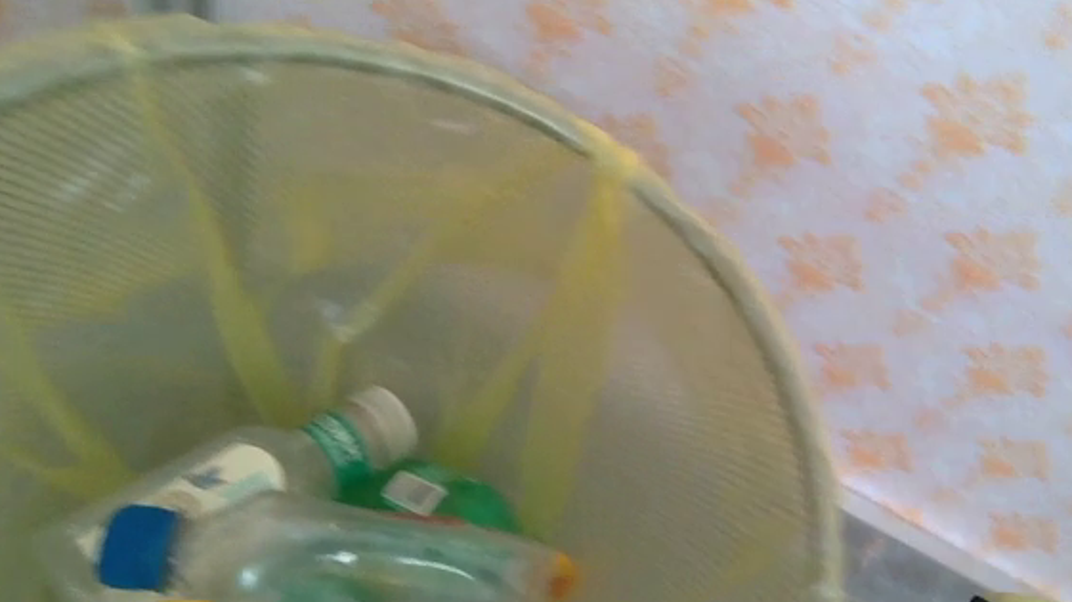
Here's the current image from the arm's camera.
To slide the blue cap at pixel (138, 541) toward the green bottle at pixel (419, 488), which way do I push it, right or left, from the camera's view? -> right
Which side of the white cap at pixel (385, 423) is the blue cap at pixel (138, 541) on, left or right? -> left
